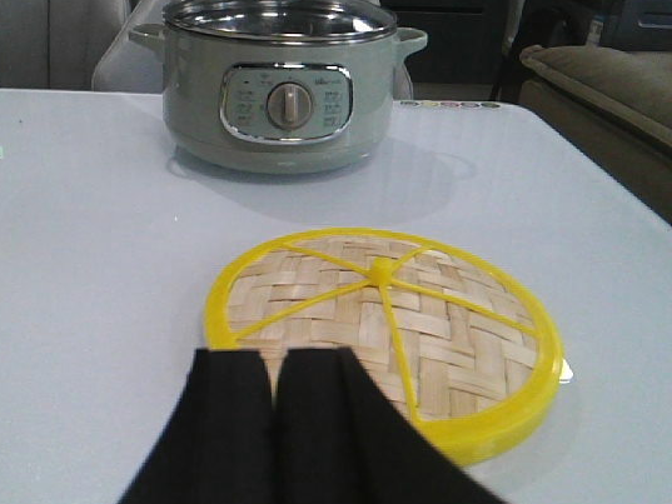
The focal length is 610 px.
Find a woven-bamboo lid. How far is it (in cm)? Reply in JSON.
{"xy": [453, 339], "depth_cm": 34.8}
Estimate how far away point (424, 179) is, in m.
0.633
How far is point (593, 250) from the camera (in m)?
0.514
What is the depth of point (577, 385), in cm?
36.8
